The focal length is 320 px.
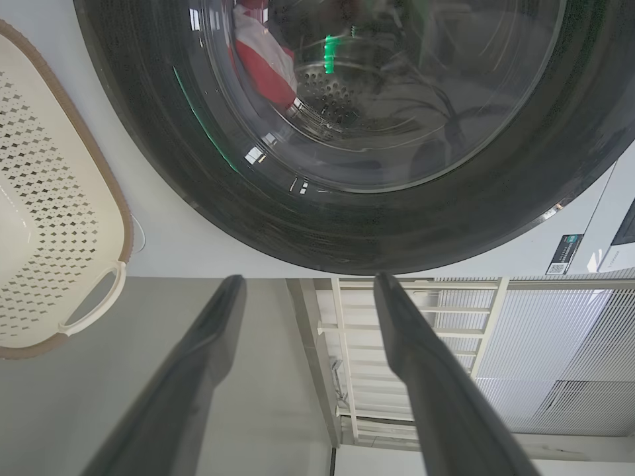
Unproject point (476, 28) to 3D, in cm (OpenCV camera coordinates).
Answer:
(14.8, -19.5, 30.3)

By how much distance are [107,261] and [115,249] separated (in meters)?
0.02

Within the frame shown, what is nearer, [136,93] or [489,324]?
[136,93]

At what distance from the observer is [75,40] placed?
0.33 m

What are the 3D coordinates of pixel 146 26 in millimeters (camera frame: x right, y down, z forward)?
(-156, -193, 290)

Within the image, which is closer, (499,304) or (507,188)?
(507,188)

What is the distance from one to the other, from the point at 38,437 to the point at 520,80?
0.76 meters

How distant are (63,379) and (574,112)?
2.401ft

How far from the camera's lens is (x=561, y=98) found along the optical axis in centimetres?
28.4

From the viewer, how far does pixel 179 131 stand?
332 millimetres

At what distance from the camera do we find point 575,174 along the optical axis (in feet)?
0.95

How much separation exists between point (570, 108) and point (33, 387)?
2.370 ft

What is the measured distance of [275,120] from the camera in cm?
37.7

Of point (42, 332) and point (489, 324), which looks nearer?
point (42, 332)

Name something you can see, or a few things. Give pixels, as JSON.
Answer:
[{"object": "drum", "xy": [329, 99]}]

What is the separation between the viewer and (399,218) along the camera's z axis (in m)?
0.38

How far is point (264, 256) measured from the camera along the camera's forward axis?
1.392 feet

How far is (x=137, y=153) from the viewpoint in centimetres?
38.6
